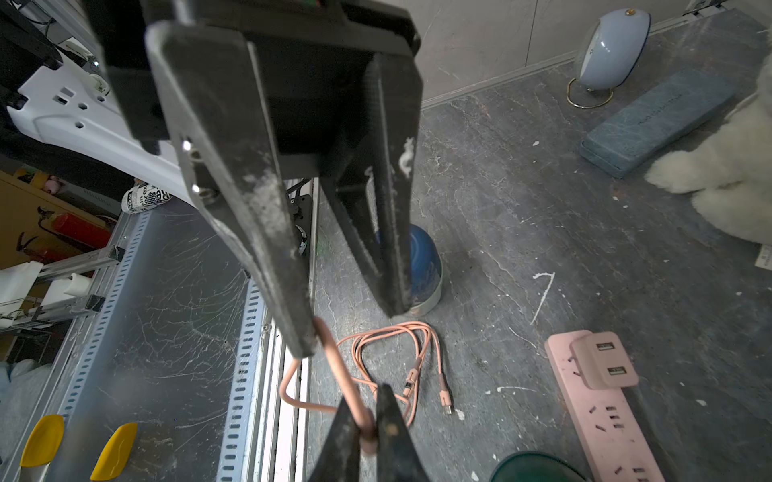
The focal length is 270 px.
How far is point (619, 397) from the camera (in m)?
0.249
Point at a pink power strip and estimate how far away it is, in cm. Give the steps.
Location: (615, 446)
Edge pixels: (574, 424), (626, 400)
Apparent size = √((626 - 574)² + (424 - 400)²) = 57 px
Real size ≈ 5.0 cm
Distance from the camera = focal length · real size / apparent size = 270 · 5.0 / 57 = 23.7 cm
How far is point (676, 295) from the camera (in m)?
0.289
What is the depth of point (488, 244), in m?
0.375
